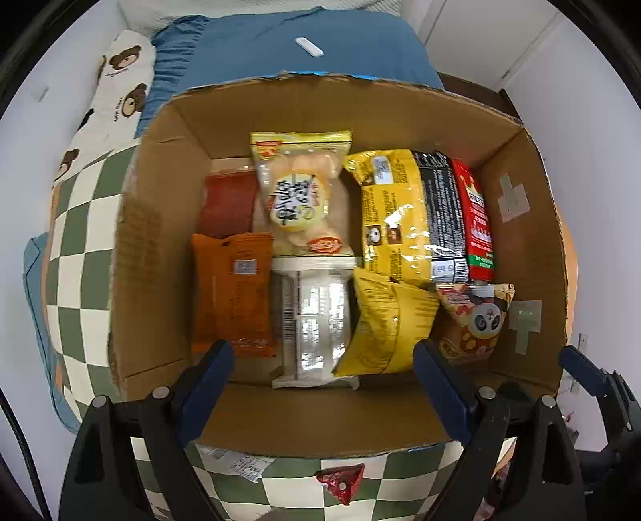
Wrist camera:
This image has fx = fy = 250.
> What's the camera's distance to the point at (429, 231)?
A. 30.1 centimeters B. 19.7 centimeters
B
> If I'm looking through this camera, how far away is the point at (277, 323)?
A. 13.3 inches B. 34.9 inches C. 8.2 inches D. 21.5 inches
C
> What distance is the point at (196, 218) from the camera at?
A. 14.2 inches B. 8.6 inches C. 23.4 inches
B
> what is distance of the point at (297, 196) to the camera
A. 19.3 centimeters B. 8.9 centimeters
A
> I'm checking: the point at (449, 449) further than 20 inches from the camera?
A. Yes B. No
B
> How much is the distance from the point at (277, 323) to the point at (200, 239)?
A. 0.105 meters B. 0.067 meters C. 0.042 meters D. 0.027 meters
A
